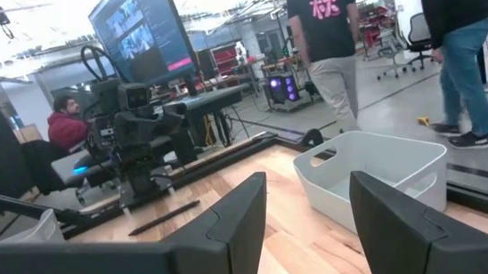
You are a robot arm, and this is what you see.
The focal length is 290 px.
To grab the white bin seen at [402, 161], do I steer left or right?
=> right
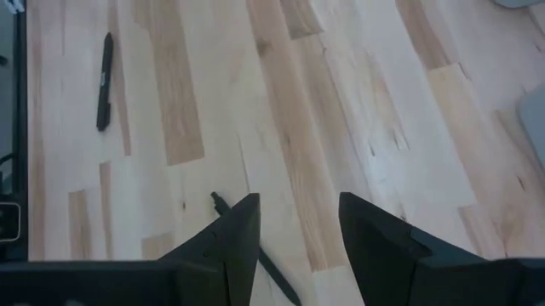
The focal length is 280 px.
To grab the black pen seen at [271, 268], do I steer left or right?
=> left
